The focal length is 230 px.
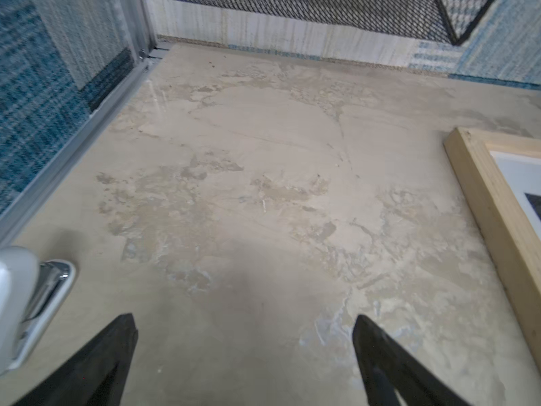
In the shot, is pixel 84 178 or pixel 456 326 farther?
pixel 84 178

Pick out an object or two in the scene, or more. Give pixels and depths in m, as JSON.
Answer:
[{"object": "small white gadget", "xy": [0, 308], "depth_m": 0.102}]

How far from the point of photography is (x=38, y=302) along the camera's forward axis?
0.13 metres

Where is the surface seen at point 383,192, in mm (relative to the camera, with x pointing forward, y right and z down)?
(222, 102, -9)

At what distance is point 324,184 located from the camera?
8.63 inches

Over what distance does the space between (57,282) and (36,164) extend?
153mm

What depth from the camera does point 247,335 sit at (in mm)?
147

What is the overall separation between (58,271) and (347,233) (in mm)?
214

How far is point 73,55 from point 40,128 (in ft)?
0.34

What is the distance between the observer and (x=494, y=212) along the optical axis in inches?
8.22

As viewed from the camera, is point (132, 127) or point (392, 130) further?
point (392, 130)

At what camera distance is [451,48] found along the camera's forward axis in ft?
1.22

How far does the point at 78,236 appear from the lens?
0.16 meters

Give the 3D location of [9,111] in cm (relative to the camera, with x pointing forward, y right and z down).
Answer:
(19.9, -26.7, -8.8)

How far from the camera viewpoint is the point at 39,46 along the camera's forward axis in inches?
8.49

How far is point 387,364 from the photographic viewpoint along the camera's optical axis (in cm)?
7.8

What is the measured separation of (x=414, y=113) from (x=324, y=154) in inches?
5.52

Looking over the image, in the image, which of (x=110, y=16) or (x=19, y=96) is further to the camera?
(x=110, y=16)
